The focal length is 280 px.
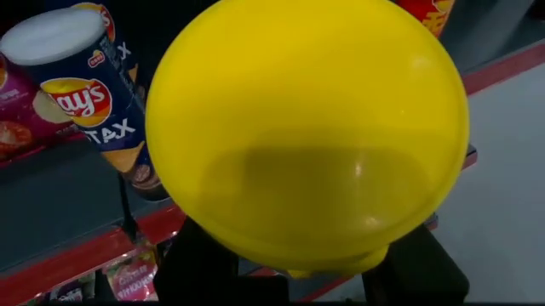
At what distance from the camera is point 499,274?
1.139 m

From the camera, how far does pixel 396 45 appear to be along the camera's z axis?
0.066 metres

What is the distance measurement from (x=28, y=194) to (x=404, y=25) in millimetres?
475

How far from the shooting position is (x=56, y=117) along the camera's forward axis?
1.249 ft

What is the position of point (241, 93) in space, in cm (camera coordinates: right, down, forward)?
(-0.8, -1.5, 6.5)

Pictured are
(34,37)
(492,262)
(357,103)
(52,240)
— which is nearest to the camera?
(357,103)

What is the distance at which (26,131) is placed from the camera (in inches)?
14.76

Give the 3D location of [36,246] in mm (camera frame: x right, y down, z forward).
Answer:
(-277, 102, 319)

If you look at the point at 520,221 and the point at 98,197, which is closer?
the point at 98,197

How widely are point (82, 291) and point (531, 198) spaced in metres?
1.792

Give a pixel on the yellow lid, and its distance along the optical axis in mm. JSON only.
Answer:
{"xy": [306, 137], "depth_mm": 61}

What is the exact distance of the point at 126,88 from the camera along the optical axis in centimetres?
22.8

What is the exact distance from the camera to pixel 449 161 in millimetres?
58

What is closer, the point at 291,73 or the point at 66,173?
the point at 291,73

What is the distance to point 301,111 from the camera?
62mm

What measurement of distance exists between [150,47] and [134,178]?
0.301 m

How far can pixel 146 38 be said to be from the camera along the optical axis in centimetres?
47.4

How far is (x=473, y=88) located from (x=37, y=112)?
648 millimetres
